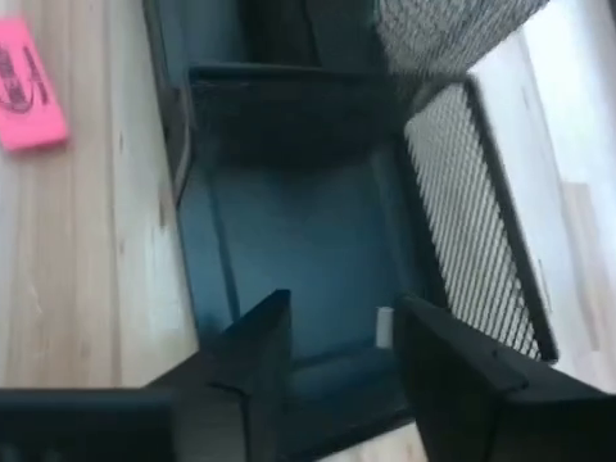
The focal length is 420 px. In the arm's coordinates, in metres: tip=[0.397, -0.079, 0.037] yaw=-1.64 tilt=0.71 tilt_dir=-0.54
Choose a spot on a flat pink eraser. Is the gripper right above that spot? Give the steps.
Flat pink eraser: pixel (13, 84)
Spot straight below the gripper: (279, 317)
Error right in the image ≈ -0.096 m
Error up in the image ≈ 0.072 m
Image right, in the arm's axes = (cos(yaw), sin(yaw)) = (cos(-1.64), sin(-1.64)) = (-0.069, -0.998)
Image up, in the arm's axes = (-sin(yaw), cos(yaw)) = (0.998, -0.069)
Move = error right × image right + error up × image up = -0.096 × (-0.069, -0.998) + 0.072 × (0.998, -0.069) = (0.078, 0.091) m
New position = tip + move = (0.397, -0.079) + (0.078, 0.091) = (0.475, 0.012) m
Distance to move = √(0.078² + 0.091²) = 0.120 m
Lined up (within 0.02 m)? 0.120 ≥ 0.02, so no
